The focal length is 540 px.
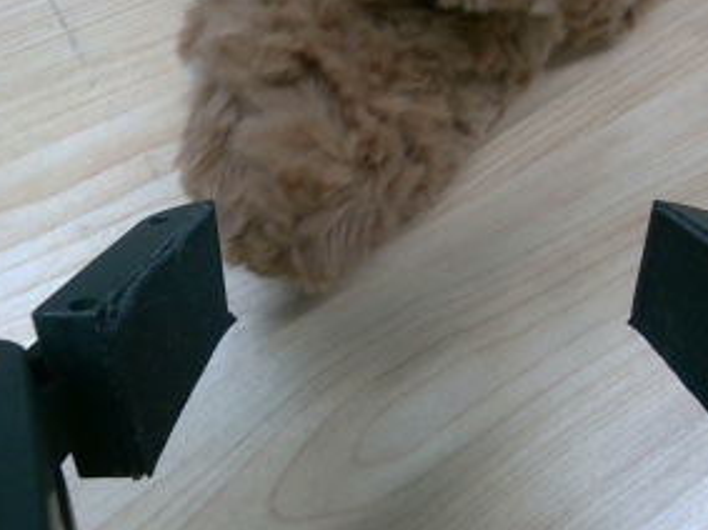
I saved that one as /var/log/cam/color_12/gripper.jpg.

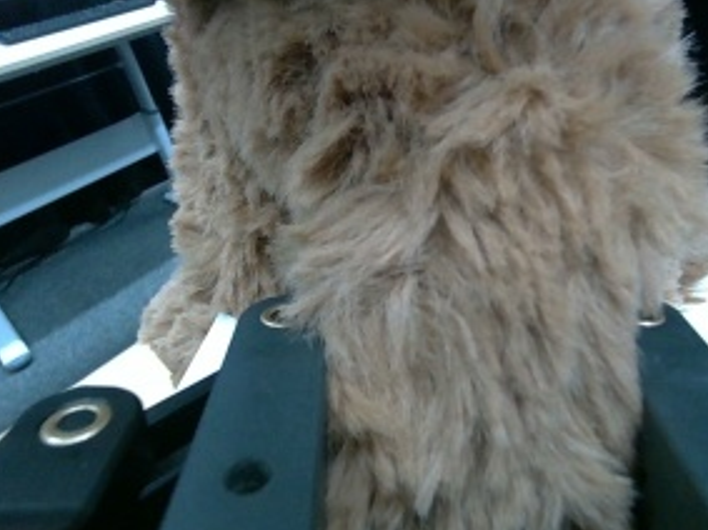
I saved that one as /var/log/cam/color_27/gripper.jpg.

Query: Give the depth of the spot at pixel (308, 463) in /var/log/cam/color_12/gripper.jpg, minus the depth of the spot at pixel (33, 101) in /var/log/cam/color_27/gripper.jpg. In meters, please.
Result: -1.569
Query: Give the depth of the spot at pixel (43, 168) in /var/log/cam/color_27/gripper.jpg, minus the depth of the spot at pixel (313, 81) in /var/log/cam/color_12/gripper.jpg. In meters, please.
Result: 1.644
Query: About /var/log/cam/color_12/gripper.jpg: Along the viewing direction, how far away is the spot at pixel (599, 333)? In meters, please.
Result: 0.142
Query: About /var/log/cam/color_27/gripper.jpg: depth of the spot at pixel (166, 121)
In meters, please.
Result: 2.051
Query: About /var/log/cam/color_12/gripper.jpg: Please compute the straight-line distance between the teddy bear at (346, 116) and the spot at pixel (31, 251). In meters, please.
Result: 0.100
